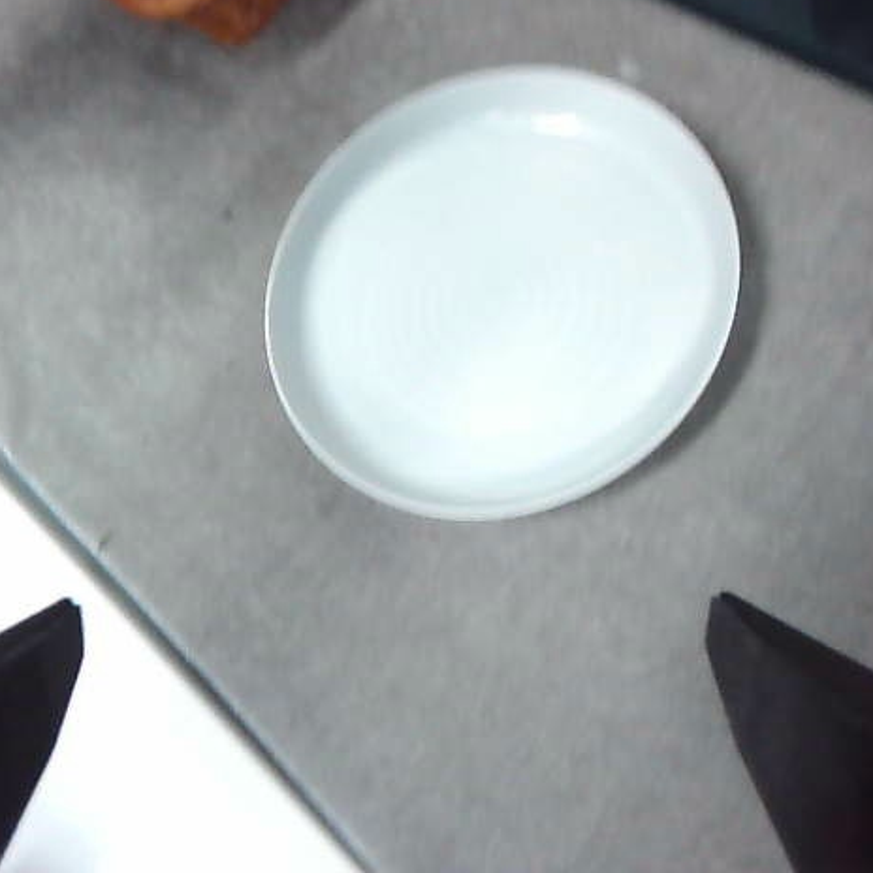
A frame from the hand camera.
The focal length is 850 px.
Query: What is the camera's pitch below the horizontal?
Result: 68 degrees
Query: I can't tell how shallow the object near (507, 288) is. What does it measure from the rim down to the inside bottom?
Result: 1.5 cm
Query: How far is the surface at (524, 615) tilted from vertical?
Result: 90 degrees
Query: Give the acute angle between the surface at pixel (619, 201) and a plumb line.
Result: 86 degrees
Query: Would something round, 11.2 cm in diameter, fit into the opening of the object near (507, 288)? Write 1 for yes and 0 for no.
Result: 1
